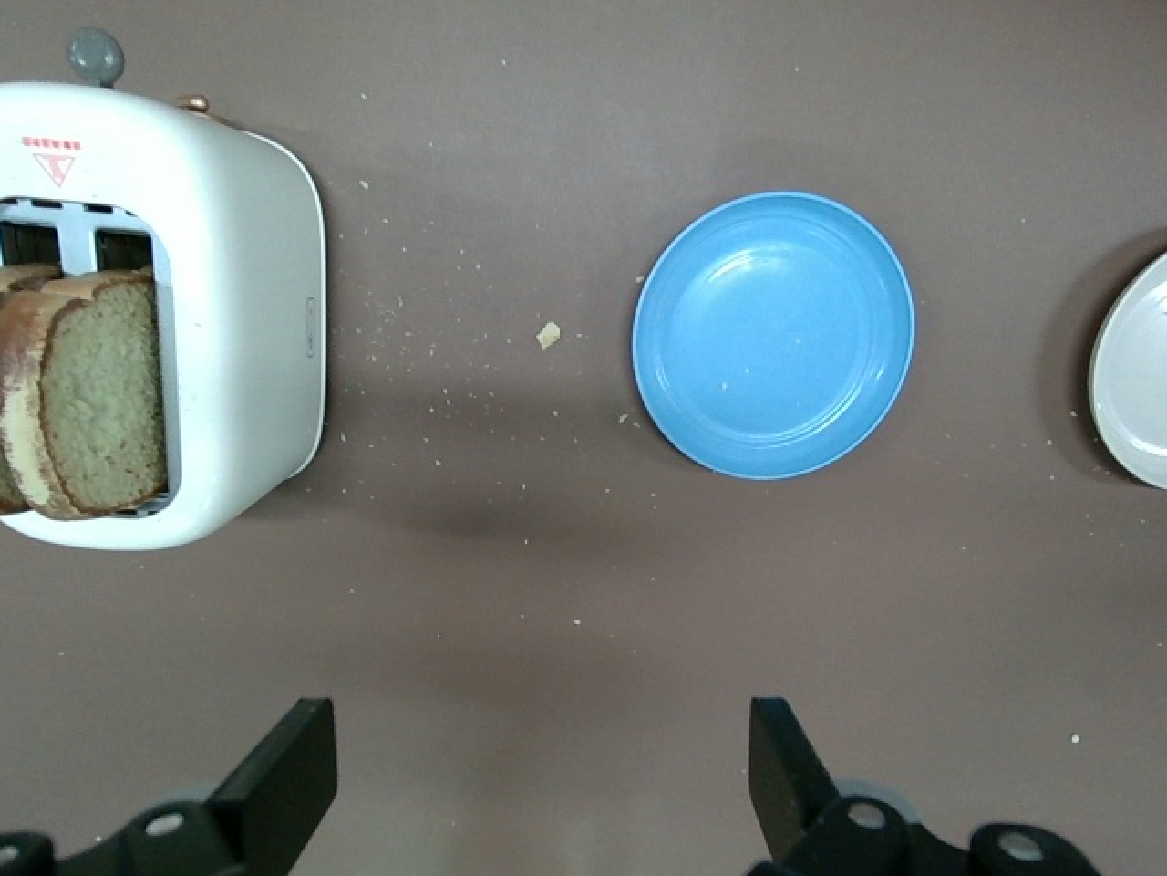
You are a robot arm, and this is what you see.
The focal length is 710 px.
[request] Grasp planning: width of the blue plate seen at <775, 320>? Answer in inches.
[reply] Roughly 8 inches
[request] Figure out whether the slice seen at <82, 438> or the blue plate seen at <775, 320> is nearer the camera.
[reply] The slice
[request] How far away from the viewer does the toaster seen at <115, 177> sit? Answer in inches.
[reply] Roughly 12 inches
